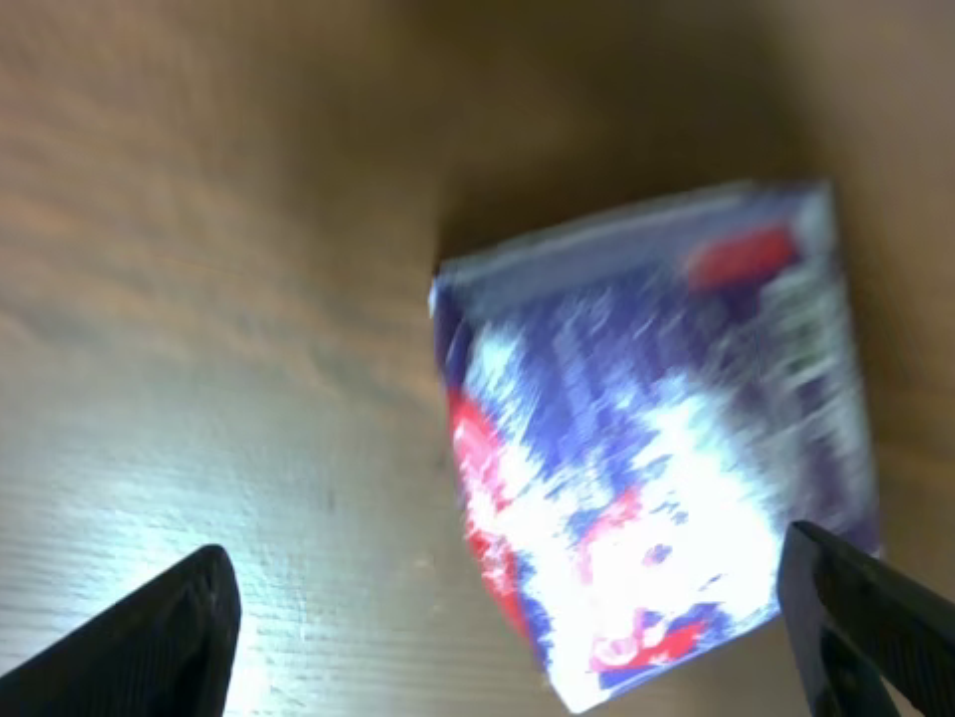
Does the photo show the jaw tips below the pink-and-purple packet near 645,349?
Yes.
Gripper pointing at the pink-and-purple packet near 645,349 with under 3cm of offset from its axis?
No.
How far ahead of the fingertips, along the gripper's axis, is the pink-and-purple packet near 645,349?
0.091m ahead.
